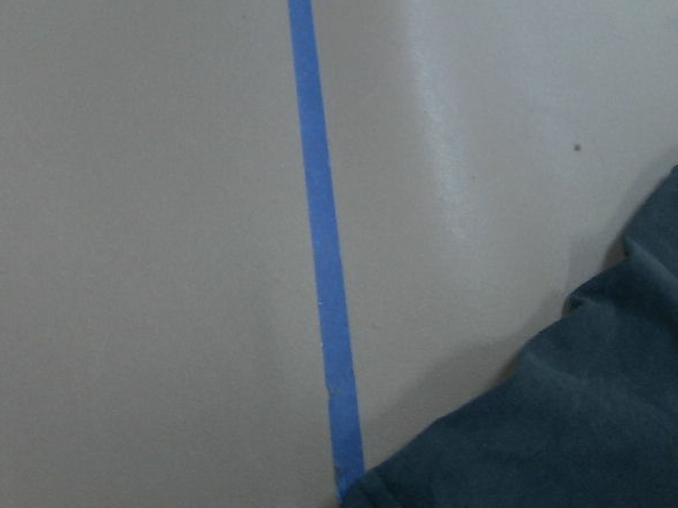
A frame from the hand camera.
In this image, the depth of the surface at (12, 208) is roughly 17.1 centimeters.
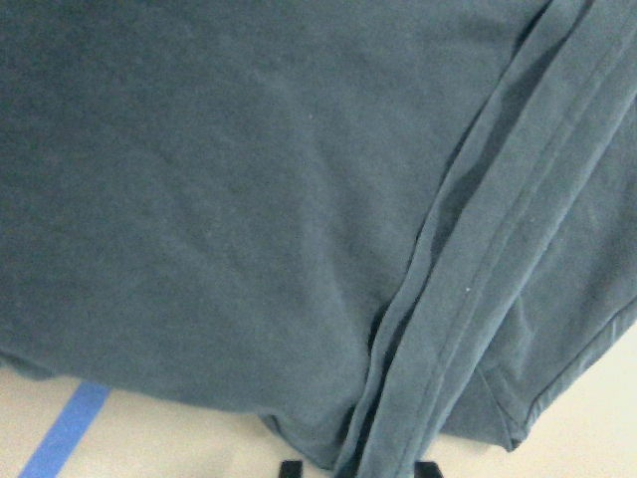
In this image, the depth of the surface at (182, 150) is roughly 13.2 centimeters.
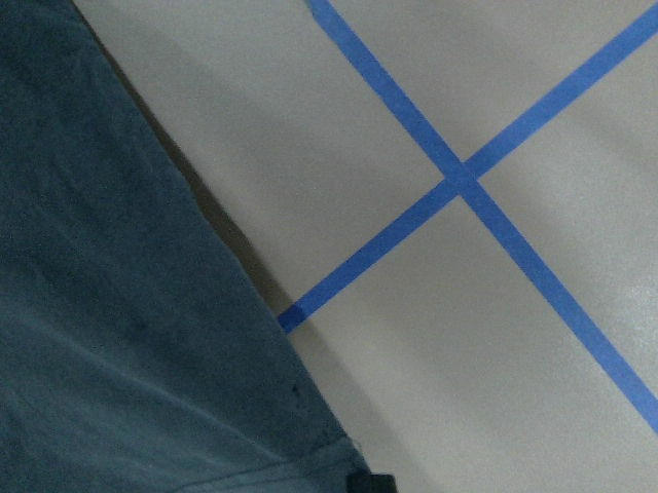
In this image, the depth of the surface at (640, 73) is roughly 20.7 centimeters.
